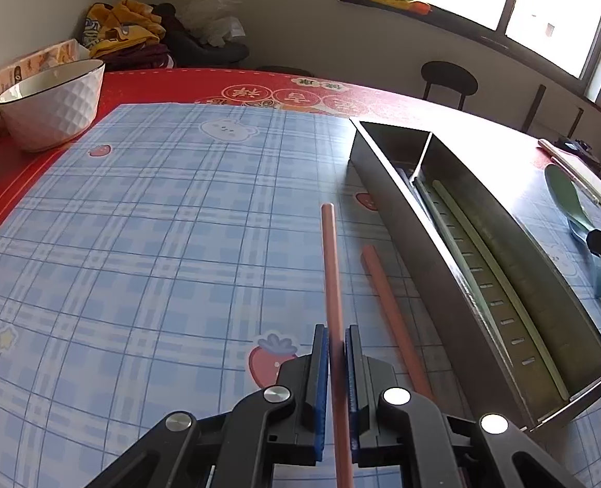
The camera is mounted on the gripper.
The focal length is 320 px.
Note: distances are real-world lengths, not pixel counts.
The Euclidean distance from the point at (200, 53) to the point at (317, 216) measures 871 mm.
The point at (355, 186) lies at roughly 267 mm from the camera.
Between the point at (200, 53) and the point at (477, 142), the lens is nearest to the point at (477, 142).
When the point at (430, 229) and the point at (463, 335) are compared by distance to the camera, the closer is the point at (463, 335).
